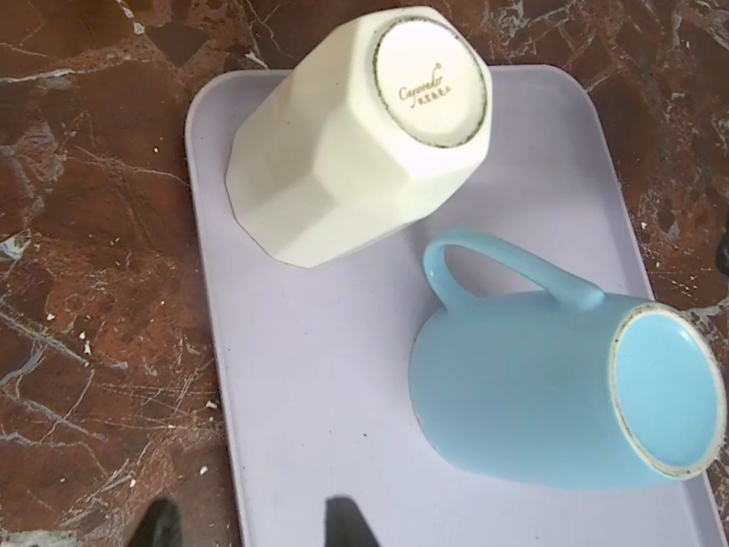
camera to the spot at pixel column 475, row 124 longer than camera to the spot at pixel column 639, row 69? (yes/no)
no
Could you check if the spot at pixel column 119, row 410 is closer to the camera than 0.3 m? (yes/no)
yes
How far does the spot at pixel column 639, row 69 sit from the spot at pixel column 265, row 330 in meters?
approximately 0.338 m
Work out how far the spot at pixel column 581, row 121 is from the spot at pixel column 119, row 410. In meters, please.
approximately 0.326 m
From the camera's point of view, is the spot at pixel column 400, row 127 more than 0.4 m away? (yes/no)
no
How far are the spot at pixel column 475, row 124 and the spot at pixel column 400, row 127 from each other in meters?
approximately 0.031 m
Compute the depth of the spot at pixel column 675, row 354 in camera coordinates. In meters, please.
approximately 0.243 m
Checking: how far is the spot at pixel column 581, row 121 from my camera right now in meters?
approximately 0.393 m
